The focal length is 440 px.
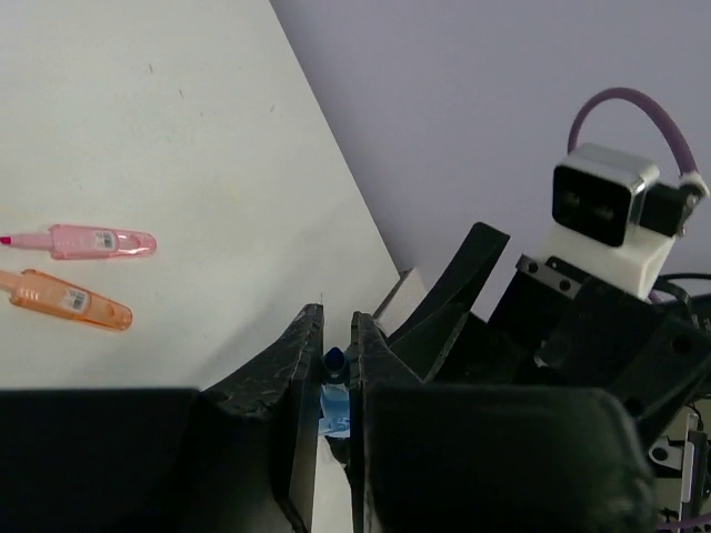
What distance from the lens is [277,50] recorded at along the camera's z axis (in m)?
0.65

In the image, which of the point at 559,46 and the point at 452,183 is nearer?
the point at 559,46

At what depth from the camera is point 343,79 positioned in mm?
708

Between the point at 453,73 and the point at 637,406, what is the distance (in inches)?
22.66

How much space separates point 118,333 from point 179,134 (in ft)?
0.72

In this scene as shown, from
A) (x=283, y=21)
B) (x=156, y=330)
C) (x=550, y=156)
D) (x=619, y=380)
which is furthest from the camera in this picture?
(x=283, y=21)

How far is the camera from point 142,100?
1.415 ft

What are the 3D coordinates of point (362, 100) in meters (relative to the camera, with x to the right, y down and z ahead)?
(0.012, -0.277, 0.710)

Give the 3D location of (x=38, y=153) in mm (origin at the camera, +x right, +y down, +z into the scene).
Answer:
(-250, -92, 340)

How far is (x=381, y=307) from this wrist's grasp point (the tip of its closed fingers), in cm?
55.3

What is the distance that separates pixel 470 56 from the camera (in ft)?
2.02

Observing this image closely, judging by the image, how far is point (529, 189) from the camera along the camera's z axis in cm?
66.3

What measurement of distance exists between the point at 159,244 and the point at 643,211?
37.9 cm

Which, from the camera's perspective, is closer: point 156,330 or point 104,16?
point 156,330

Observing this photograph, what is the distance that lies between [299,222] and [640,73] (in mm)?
474

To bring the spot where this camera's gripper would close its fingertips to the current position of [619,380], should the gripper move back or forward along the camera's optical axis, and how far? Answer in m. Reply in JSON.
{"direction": "forward", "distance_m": 0.033}

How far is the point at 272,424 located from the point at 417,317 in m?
0.17

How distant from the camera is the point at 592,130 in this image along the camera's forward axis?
1.935 ft

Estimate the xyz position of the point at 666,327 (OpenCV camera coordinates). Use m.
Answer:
(0.130, 0.024, 0.181)

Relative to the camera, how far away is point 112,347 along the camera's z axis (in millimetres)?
349

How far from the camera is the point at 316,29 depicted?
692 mm

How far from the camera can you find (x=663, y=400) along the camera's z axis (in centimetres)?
17.1

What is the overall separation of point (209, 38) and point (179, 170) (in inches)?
7.96

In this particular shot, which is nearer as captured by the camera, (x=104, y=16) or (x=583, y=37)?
(x=104, y=16)

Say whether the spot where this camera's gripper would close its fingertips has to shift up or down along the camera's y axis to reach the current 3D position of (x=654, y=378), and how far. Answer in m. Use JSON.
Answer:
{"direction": "down", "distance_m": 0.027}

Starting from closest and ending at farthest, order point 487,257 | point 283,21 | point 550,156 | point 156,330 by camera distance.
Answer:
1. point 487,257
2. point 156,330
3. point 550,156
4. point 283,21

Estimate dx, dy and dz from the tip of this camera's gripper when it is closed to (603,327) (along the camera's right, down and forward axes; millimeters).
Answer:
(119, 9, 48)
